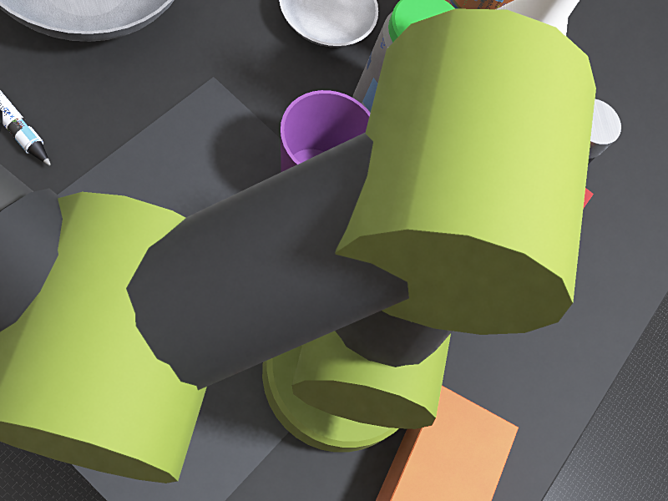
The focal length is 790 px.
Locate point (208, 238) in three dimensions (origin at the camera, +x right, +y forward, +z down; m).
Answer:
(-0.054, 0.343, -0.005)

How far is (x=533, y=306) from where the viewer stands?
33.0 centimetres

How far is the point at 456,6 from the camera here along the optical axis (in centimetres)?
71.4

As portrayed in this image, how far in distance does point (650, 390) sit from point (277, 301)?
1306 millimetres

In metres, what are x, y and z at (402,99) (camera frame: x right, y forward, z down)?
(0.028, 0.332, -0.063)

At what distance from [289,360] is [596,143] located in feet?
0.994

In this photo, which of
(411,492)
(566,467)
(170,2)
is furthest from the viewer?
(566,467)

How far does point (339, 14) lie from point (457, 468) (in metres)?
0.468

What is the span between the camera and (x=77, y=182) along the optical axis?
2.269 feet

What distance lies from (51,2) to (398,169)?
565mm

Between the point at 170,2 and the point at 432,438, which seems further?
the point at 170,2

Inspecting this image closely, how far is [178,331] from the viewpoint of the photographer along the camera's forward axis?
0.340 m

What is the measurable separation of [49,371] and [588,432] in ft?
4.101

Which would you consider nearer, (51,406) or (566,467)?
(51,406)

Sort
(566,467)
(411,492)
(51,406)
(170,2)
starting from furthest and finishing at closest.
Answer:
(566,467) > (170,2) > (411,492) > (51,406)

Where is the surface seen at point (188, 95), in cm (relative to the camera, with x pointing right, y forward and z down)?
(-13.8, 75.0, -14.6)

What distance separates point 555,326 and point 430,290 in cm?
43.9

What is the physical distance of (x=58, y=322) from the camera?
33.6 cm

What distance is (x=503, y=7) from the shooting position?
59.3 centimetres

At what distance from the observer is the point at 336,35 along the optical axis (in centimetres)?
80.9

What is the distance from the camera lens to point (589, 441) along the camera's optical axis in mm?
1400

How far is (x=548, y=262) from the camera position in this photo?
0.976ft

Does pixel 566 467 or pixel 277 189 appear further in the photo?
pixel 566 467
